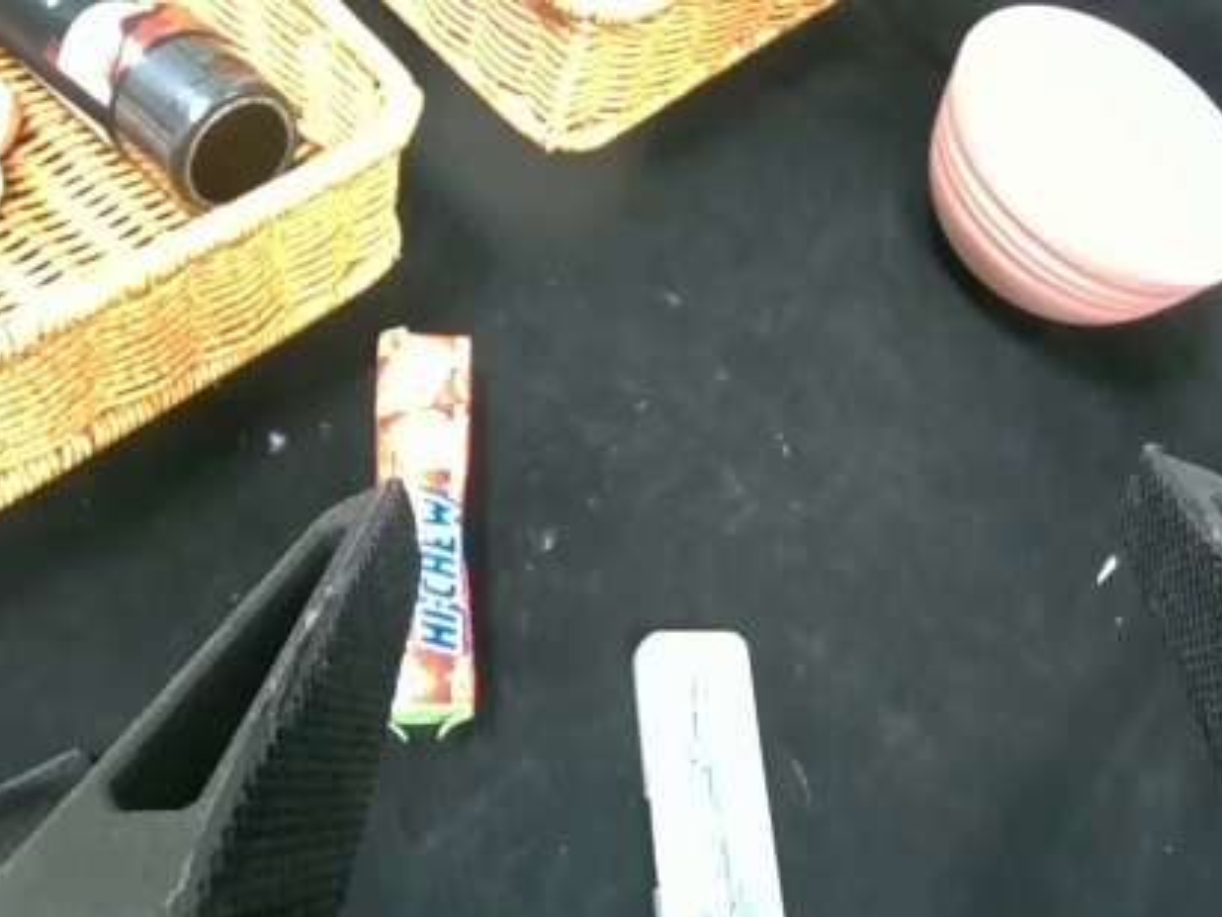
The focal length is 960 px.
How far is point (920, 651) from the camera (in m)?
0.343
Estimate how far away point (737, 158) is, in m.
0.420
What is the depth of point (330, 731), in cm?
9.4
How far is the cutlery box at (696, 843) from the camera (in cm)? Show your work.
Physical size ≈ 3.6 cm
Edge pixels: (654, 847), (773, 837)
Size in pixels = √((773 - 654)² + (847 - 837)²) = 119 px
Depth = focal length × physical size / size in pixels = 960 × 3.6 / 119 = 29.0 cm
